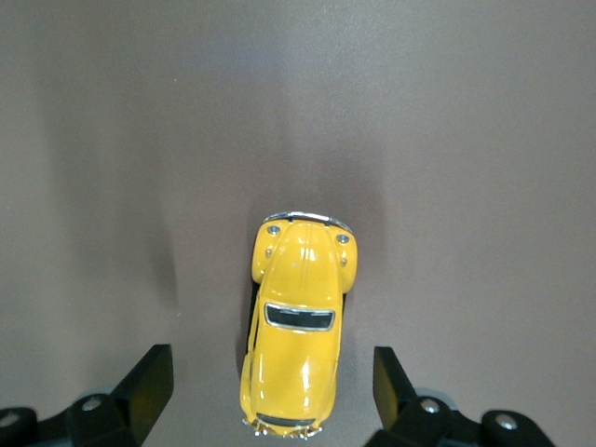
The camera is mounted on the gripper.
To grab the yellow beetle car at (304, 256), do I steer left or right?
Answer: Right, I think.
